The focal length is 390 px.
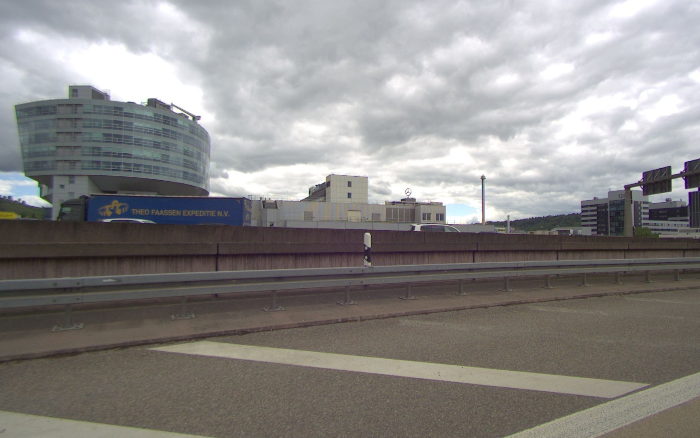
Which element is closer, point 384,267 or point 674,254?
point 384,267

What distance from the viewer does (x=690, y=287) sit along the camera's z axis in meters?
9.70

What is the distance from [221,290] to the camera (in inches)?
218

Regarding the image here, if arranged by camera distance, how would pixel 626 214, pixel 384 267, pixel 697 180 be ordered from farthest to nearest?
pixel 626 214 > pixel 697 180 > pixel 384 267

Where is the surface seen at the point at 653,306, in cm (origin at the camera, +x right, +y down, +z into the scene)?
(585, 162, 731)

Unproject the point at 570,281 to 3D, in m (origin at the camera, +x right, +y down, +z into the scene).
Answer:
(5.63, 1.54, 9.77)

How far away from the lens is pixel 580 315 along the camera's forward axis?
21.4 feet

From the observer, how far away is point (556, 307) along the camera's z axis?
22.9 feet

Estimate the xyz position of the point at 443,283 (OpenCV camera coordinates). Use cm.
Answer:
(220, 145, 907)

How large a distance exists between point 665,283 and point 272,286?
10129 mm

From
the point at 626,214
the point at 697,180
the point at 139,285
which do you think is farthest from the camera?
the point at 626,214

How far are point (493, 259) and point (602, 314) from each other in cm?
339

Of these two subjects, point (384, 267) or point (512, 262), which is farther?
point (512, 262)

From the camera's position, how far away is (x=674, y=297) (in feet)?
27.3

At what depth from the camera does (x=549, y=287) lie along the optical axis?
8713mm

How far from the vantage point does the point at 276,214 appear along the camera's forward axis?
245 ft

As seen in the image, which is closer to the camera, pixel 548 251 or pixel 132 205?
pixel 548 251

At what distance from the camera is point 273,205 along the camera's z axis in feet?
243

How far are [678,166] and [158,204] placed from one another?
154ft

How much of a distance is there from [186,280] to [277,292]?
2.16 meters

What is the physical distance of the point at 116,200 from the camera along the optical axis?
34724 millimetres

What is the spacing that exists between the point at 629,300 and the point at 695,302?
1379mm

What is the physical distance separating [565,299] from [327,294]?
4948mm
